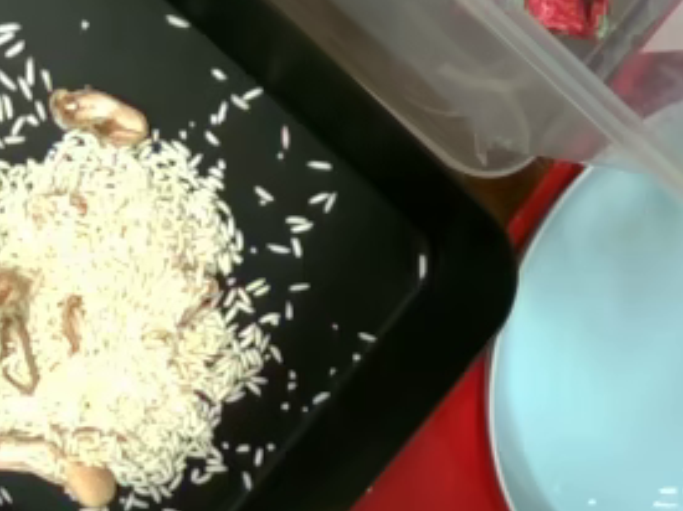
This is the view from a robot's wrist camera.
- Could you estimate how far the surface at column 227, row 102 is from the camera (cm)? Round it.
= 24
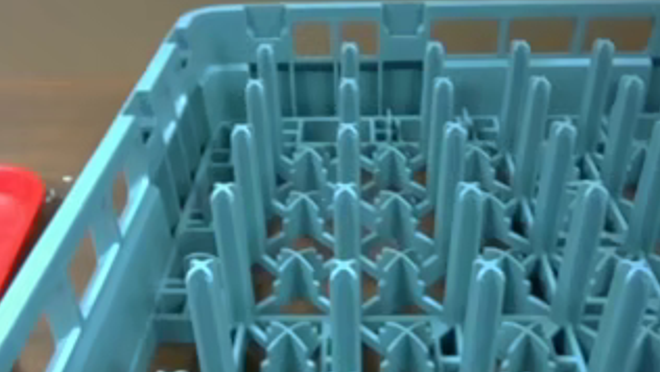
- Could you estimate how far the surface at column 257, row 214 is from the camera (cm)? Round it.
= 36
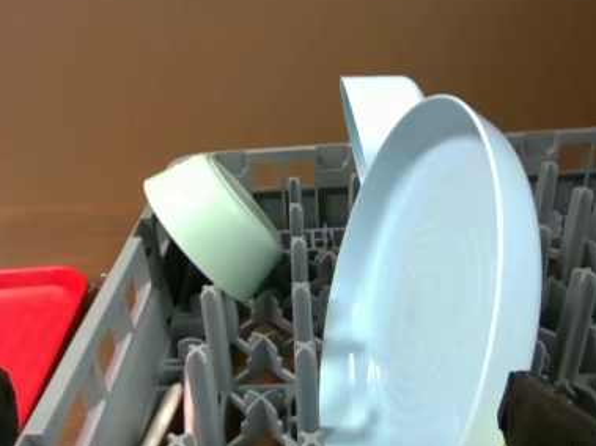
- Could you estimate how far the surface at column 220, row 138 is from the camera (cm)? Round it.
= 60
